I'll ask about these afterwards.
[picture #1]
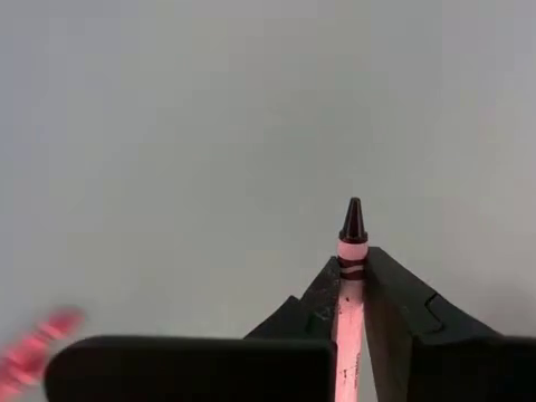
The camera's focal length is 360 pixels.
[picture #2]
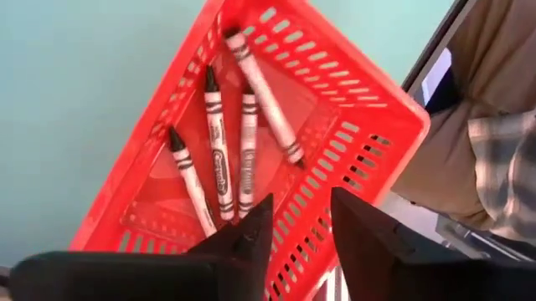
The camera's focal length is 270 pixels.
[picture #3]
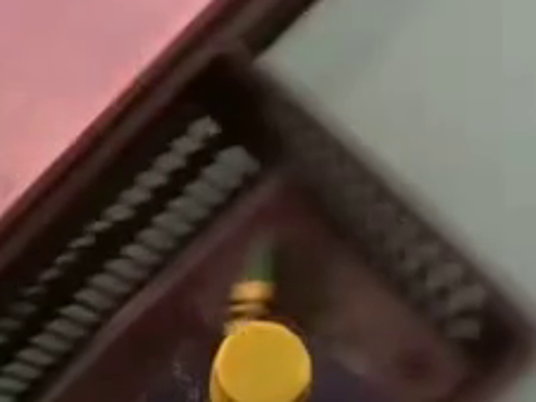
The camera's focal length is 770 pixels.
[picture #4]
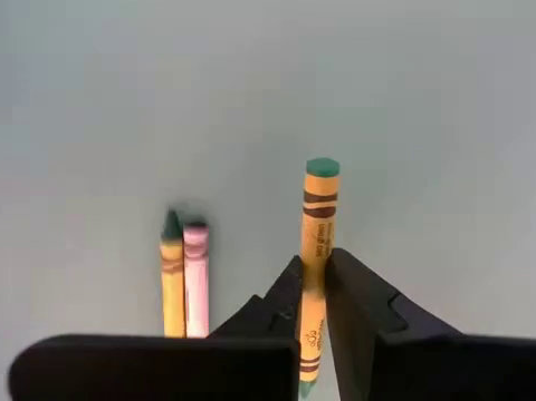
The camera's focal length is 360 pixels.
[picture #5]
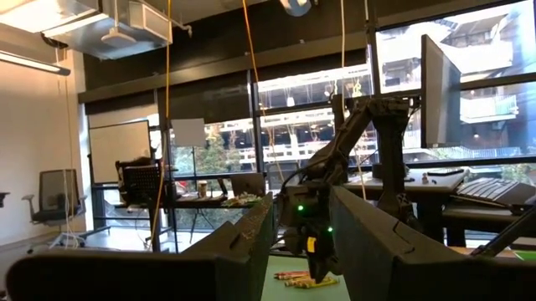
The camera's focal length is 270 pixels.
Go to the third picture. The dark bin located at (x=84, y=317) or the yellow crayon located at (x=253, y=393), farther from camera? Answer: dark bin
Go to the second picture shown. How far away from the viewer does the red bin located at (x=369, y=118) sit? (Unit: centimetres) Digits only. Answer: 15.4
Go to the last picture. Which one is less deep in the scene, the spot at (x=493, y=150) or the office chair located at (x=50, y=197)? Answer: spot at (x=493, y=150)
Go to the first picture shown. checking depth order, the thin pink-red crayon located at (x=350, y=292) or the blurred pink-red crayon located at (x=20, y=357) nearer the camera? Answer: thin pink-red crayon
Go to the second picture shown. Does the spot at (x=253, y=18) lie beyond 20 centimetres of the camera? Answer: no
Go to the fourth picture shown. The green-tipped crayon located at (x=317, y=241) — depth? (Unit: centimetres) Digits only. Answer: 9.3
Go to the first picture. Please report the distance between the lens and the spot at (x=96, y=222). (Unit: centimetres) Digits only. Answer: 18.8
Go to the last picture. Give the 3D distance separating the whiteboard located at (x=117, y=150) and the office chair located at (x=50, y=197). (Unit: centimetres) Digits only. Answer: 108.0
